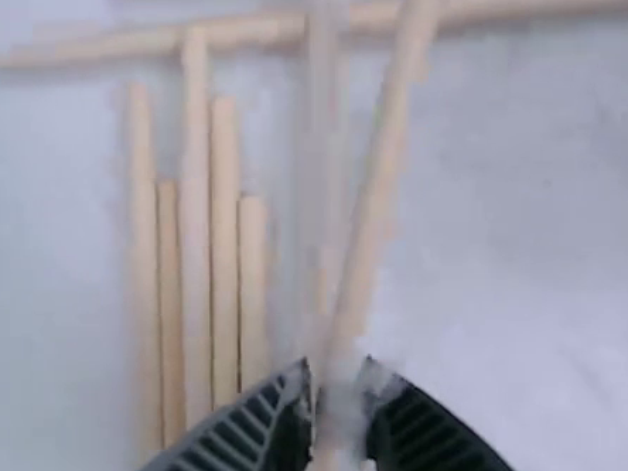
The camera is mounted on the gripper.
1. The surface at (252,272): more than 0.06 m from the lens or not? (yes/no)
yes
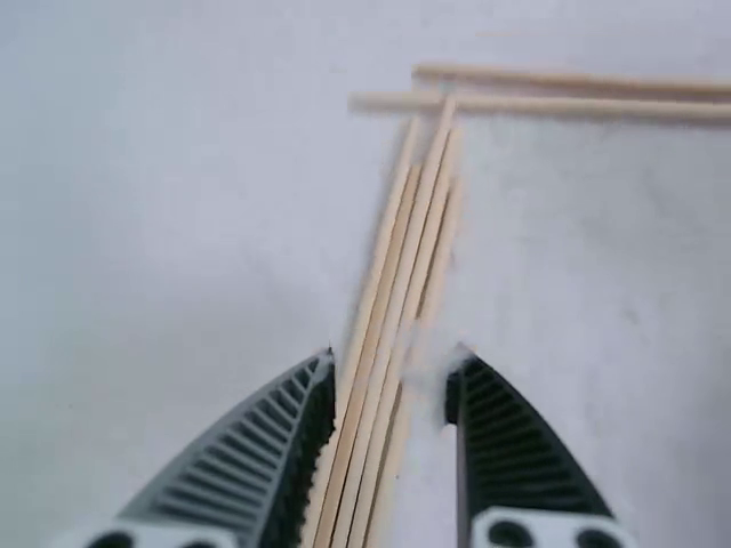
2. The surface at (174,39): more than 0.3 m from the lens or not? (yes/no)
no
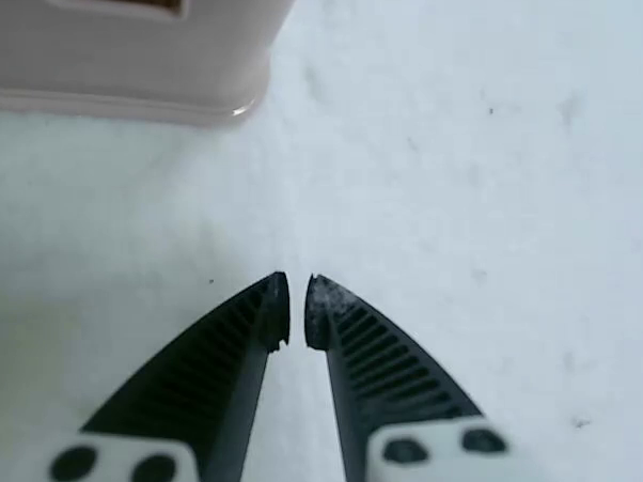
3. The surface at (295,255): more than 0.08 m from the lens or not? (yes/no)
yes
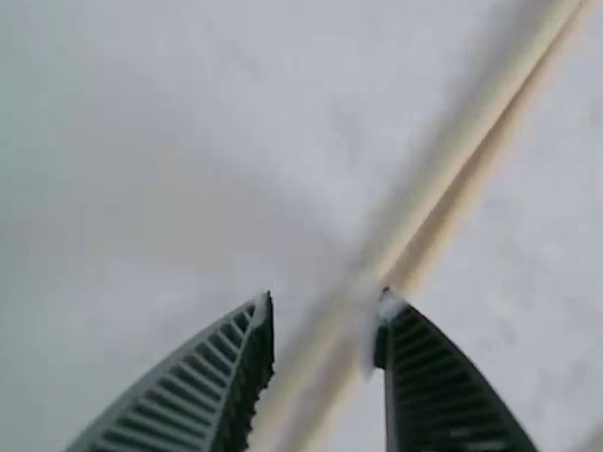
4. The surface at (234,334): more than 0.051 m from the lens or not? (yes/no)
yes
